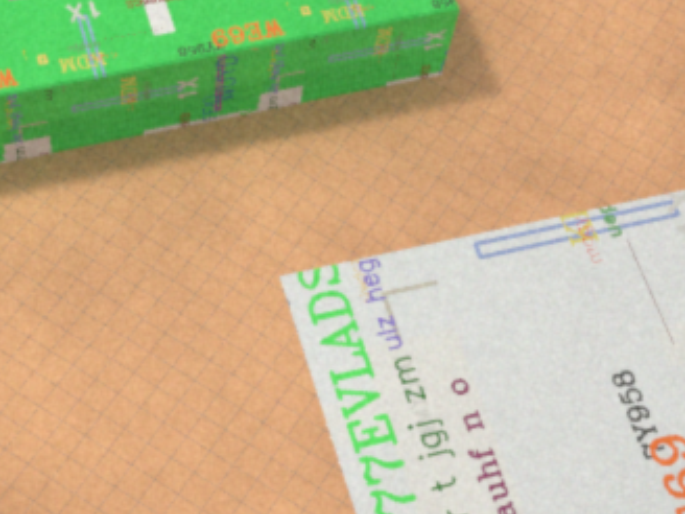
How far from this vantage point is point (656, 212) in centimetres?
50.7

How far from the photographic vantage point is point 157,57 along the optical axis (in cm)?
46.9

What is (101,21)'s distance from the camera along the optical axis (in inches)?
18.65

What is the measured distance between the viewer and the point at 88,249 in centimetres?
47.5

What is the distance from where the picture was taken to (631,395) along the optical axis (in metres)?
0.471

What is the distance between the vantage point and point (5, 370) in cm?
45.1

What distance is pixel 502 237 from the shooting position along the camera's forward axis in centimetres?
49.5

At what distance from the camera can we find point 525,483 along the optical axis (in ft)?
1.484
